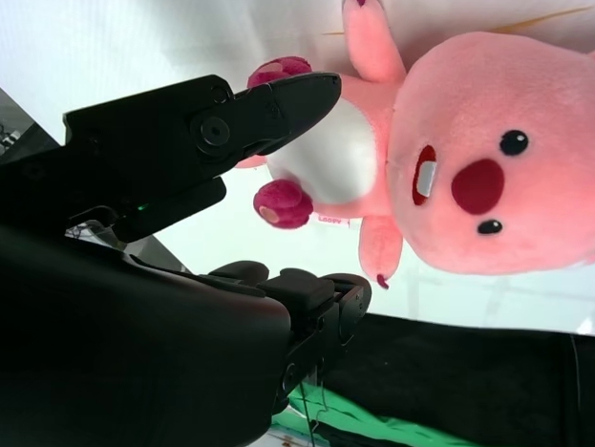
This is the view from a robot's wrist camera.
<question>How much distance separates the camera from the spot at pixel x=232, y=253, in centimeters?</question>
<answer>46.9 cm</answer>
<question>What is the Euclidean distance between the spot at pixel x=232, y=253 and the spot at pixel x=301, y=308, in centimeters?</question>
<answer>37.6 cm</answer>
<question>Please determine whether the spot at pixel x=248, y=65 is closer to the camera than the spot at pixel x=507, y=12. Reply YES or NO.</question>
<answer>NO</answer>
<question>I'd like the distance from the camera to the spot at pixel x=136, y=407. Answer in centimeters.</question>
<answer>6.1 cm</answer>
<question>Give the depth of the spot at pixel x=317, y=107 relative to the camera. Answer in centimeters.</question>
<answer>10.6 cm</answer>
